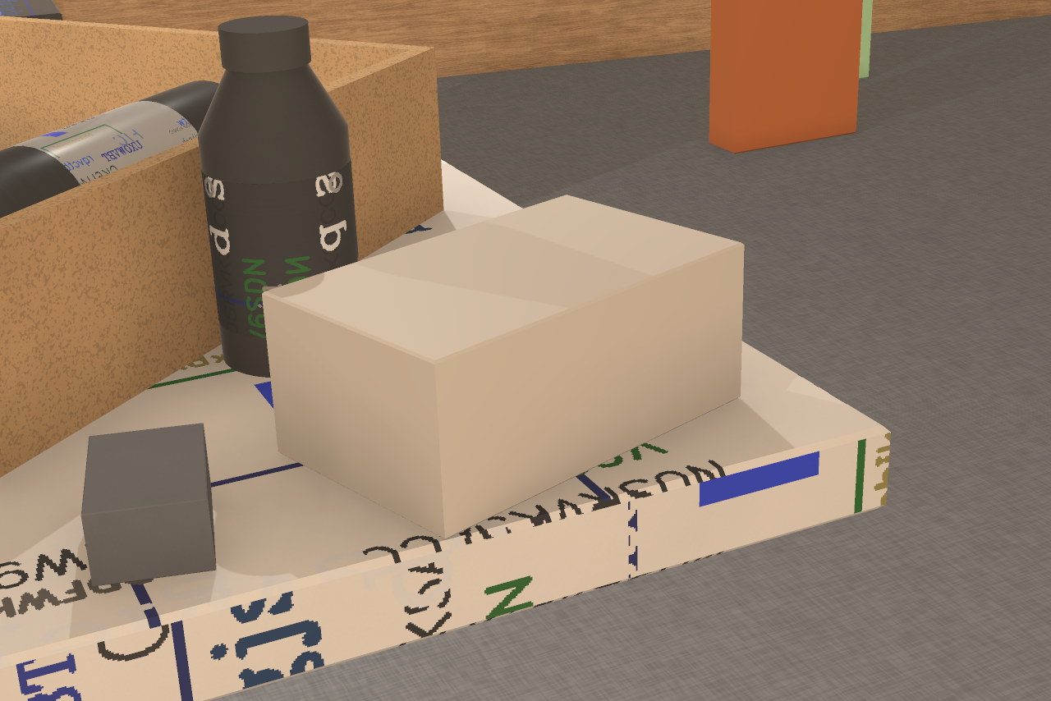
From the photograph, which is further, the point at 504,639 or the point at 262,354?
the point at 504,639

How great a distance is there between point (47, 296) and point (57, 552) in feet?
0.30

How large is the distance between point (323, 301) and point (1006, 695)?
1.16 metres

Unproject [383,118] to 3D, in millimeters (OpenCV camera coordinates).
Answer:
(-60, -97, 658)

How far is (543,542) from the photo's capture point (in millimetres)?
451

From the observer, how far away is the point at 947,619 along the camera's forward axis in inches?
61.73

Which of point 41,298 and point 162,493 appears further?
point 41,298

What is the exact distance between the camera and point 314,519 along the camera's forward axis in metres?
0.45

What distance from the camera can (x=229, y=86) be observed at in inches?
20.50

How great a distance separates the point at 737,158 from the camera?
311.1 cm

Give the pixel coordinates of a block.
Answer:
(148, 505)

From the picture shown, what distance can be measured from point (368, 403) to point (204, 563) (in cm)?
6.4

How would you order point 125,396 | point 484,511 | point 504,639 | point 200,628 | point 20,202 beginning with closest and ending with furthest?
1. point 200,628
2. point 484,511
3. point 125,396
4. point 20,202
5. point 504,639

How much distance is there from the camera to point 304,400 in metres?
0.47

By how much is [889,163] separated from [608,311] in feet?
8.85

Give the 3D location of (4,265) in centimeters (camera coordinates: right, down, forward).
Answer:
(-15.7, -2.6, 47.1)

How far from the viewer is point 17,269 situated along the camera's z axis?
47.6 centimetres

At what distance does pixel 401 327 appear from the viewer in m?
0.44
